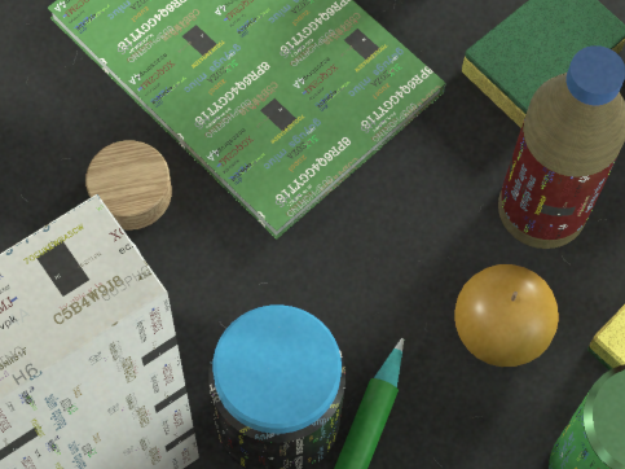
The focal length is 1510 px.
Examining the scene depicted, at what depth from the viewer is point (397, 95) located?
100.8 centimetres

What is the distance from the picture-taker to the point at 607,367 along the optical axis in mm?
950

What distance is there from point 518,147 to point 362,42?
163 mm

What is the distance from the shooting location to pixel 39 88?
1.021 m

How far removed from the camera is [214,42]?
1.021m

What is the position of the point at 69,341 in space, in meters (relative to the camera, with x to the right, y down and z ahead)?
(-0.105, 0.046, 0.647)

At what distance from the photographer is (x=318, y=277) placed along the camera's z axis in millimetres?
972

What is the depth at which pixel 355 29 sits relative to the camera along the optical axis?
102.7cm

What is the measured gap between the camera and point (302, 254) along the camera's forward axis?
97.8 cm

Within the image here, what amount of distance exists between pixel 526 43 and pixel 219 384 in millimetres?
337

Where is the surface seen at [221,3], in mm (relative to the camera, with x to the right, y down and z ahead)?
(-62, -158, 1033)

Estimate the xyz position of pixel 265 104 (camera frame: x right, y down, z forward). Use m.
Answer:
(-0.031, -0.087, 1.004)

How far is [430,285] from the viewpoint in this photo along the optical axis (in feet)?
3.189

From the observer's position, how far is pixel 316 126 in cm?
99.8
